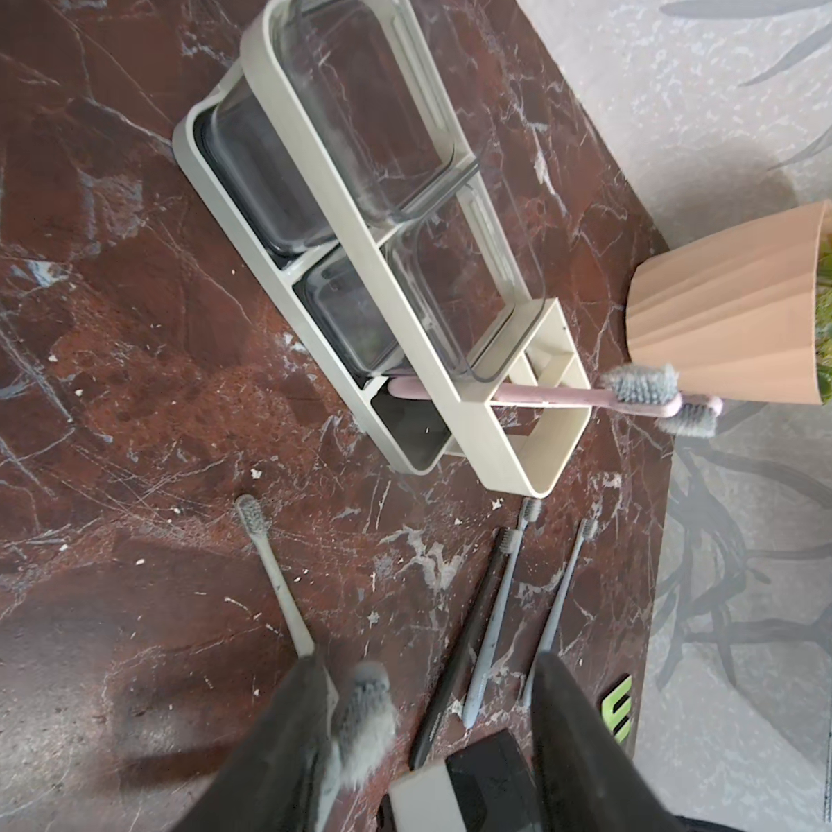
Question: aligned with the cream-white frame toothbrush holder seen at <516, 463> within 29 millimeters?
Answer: No

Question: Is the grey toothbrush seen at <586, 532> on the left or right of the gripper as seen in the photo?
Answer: Right

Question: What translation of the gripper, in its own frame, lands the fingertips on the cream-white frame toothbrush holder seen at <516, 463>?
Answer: 44 millimeters to the right / 38 millimeters down / 135 millimeters forward

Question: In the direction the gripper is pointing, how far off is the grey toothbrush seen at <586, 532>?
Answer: 329 millimeters

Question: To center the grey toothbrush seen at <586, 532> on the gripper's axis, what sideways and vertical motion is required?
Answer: 169 millimeters to the right / 244 millimeters down

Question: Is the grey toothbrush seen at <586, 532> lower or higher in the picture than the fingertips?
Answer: Higher

